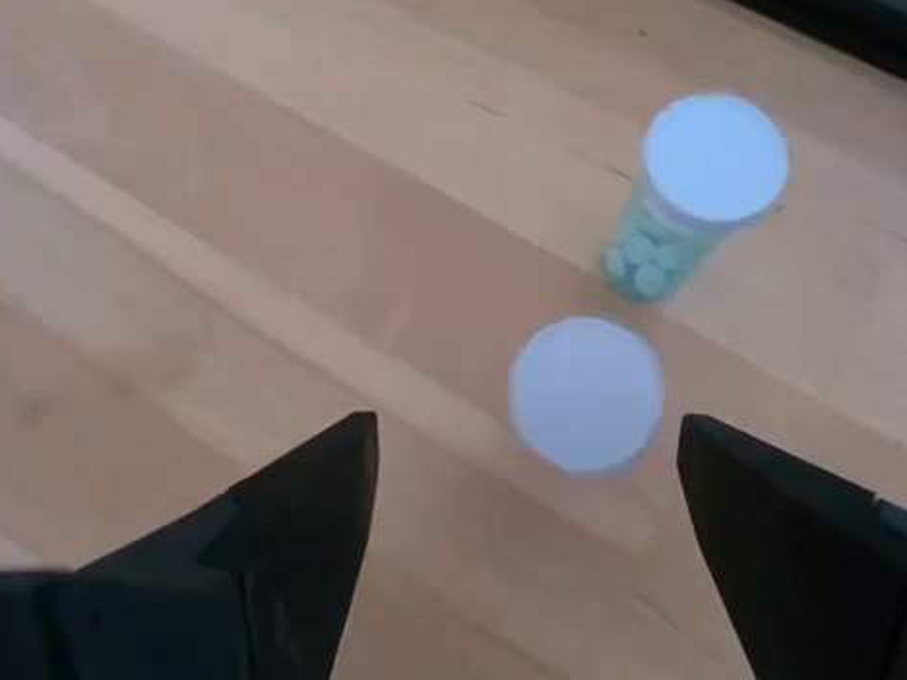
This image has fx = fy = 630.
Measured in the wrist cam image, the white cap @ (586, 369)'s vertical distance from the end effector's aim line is 0.012 m up.
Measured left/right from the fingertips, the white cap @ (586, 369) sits 0.008 m to the right.
